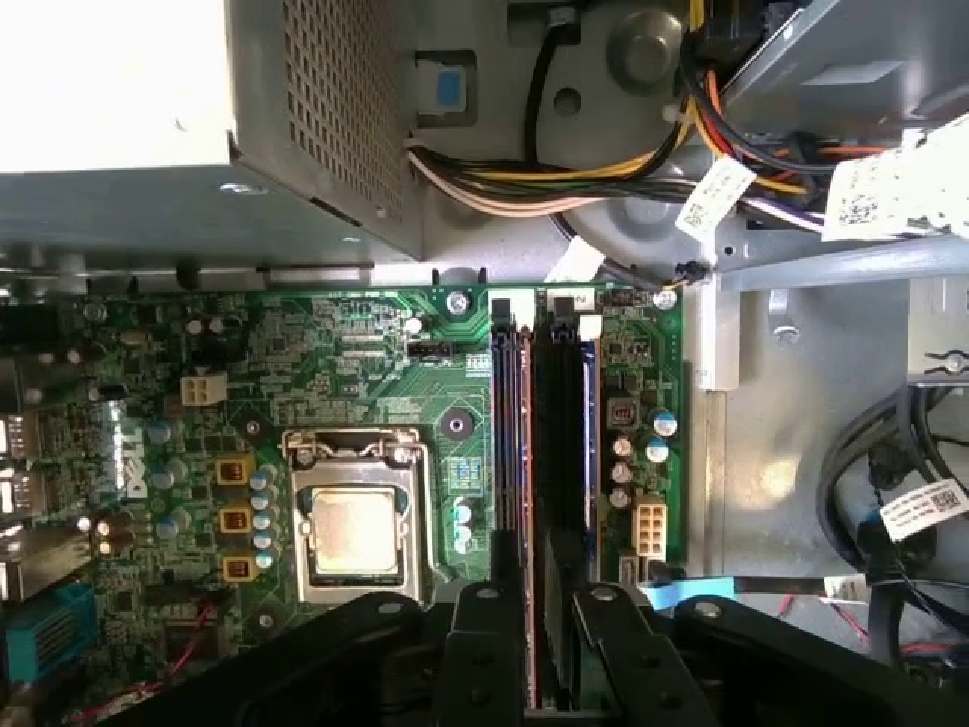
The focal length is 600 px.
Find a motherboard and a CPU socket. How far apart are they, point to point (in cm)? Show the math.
Motherboard: pixel (239, 462), depth ≈ 21.3 cm
CPU socket: pixel (358, 480), depth ≈ 21.5 cm
Offset in the image plane ≈ 4.3 cm
Depth offset = 21.5 - 21.3 = 0.2 cm
Total distance = √(offset in the image plane² + depth offset²) = √(4.3² + 0.2²) = 4.3 cm
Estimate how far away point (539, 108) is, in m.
0.213
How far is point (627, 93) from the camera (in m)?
0.212
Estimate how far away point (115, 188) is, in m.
0.081
